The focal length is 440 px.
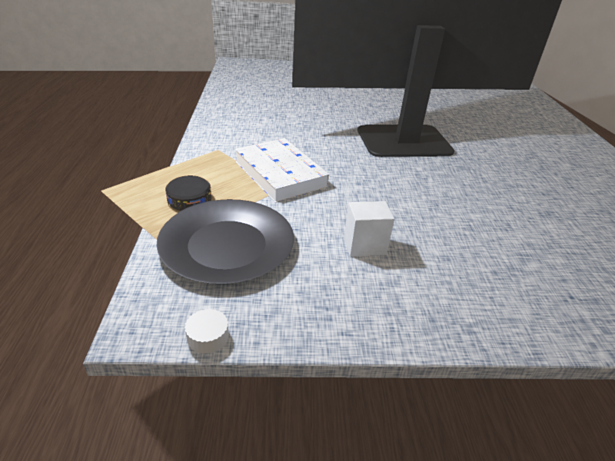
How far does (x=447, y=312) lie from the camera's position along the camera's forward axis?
0.669 m

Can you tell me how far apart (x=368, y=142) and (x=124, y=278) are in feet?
2.195

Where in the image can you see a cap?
(207, 331)

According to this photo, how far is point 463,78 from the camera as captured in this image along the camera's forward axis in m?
1.052

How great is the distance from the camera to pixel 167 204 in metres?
0.850

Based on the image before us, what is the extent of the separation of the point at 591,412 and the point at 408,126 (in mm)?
1013

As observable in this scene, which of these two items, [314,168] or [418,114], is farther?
[418,114]

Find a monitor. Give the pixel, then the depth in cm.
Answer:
(418,55), 97.7 cm

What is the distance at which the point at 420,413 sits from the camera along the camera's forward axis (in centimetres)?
126.6

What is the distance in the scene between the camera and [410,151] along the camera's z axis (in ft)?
3.517

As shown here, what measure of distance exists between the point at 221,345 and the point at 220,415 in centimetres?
74.5

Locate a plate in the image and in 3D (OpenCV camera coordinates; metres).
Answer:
(225, 241), at (-0.142, 0.019, 0.765)

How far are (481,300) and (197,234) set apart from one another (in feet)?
1.596

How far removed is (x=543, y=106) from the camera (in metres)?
1.406

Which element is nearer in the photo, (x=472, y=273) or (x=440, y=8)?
(x=472, y=273)

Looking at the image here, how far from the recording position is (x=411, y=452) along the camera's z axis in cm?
117.5

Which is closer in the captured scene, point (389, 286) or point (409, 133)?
point (389, 286)

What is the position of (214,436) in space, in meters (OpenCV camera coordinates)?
(-0.250, 0.550, 1.180)

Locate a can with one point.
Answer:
[187, 191]

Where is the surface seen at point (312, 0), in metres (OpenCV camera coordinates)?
(0.010, -0.472, 0.904)

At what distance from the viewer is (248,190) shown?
35.69 inches
